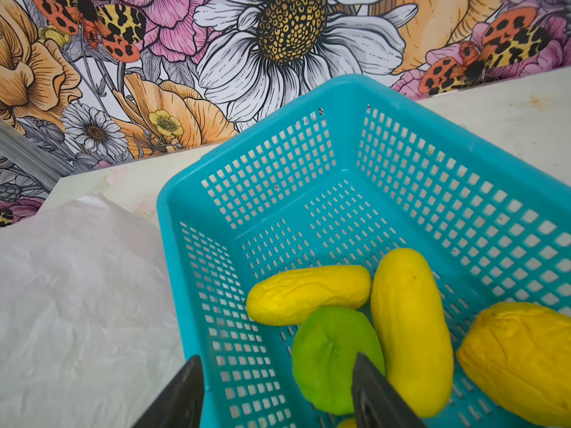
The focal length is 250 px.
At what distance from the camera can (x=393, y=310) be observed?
0.641 feet

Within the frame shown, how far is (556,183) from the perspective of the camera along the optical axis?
0.533 ft

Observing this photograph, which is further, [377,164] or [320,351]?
[377,164]

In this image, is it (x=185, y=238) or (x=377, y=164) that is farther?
(x=377, y=164)

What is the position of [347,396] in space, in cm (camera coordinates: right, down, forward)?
(4.1, 11.5, 15.9)

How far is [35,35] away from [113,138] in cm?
18.0

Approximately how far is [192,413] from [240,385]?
114 millimetres

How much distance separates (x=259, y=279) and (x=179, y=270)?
0.11 m

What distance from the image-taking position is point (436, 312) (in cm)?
18.5

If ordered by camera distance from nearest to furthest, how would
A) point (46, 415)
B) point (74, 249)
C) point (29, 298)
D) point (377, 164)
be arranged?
point (46, 415)
point (29, 298)
point (74, 249)
point (377, 164)

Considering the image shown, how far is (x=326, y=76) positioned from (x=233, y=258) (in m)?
0.31

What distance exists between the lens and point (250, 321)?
0.24 m

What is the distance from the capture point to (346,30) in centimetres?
35.6

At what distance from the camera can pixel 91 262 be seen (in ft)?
0.64

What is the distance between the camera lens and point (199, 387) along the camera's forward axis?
83 mm

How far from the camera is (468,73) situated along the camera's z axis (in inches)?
15.42

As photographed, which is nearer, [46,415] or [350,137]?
[46,415]

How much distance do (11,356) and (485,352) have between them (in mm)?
304

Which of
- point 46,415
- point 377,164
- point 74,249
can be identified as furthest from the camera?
point 377,164

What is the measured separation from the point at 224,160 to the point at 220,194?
40 mm

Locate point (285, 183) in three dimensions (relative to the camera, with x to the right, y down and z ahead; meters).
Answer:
(0.000, -0.036, 0.327)

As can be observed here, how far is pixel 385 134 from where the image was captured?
0.27 meters

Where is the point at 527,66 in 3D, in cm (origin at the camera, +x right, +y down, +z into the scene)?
(35.0, -20.1, 38.2)
